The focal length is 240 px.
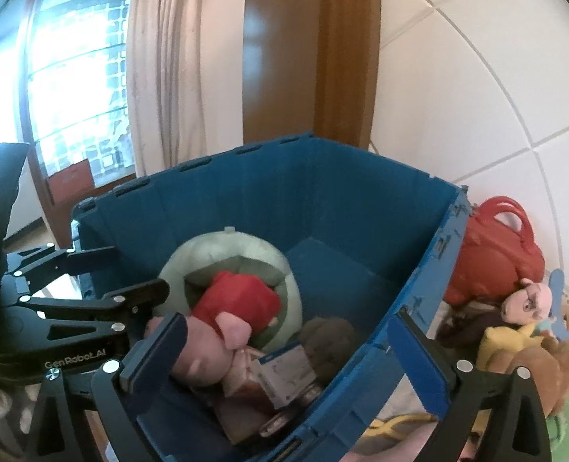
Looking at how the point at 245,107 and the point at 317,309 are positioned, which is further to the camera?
the point at 245,107

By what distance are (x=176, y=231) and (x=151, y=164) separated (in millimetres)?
850

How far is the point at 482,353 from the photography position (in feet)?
0.894

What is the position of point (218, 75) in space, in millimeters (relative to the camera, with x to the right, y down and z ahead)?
(-335, -789, 1026)

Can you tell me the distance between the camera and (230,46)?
890 millimetres

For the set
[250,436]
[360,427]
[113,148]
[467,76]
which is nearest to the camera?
[360,427]

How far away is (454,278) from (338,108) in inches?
19.69

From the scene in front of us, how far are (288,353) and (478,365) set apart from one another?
337 mm

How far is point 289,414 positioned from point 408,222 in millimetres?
449

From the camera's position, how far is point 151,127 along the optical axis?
94.6cm

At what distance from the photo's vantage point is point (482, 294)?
1.301 ft

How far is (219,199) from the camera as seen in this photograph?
45.3cm

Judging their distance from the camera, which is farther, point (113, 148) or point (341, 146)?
point (113, 148)

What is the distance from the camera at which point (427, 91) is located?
0.466 meters

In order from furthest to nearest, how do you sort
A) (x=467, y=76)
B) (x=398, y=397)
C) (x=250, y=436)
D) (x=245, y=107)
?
1. (x=245, y=107)
2. (x=467, y=76)
3. (x=398, y=397)
4. (x=250, y=436)

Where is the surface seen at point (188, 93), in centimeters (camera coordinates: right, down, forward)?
(-52.0, -74.6, 109.6)

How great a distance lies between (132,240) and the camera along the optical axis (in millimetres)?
347

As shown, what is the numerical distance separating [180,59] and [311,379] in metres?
1.418

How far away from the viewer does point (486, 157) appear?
42.4 centimetres

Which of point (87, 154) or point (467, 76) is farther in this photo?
point (87, 154)

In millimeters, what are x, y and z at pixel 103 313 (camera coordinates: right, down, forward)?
(-98, 43, 100)

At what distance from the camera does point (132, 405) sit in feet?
0.173

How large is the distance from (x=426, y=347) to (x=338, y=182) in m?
0.554
